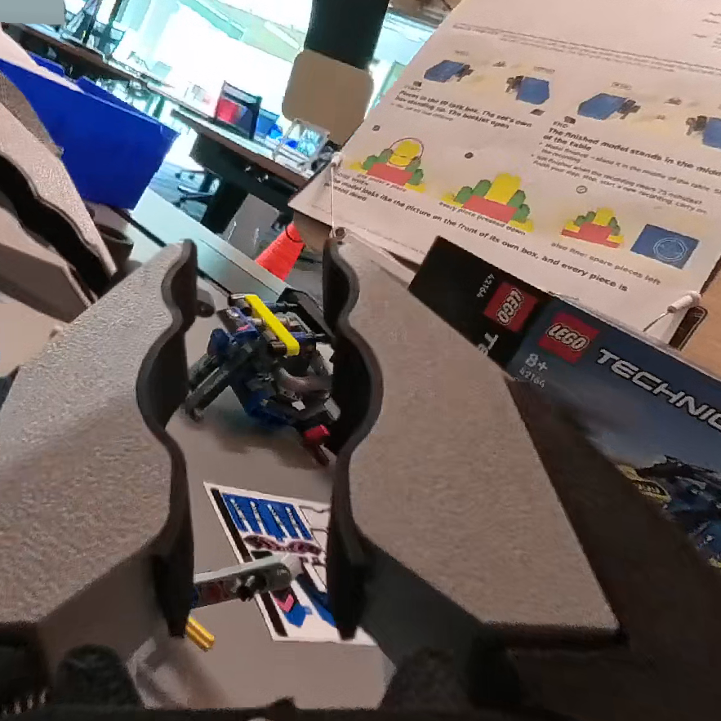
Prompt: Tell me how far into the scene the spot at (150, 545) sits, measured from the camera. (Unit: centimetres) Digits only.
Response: 6.9

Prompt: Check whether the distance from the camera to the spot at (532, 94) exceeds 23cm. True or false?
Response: true

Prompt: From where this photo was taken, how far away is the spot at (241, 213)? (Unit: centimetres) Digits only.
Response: 288.3

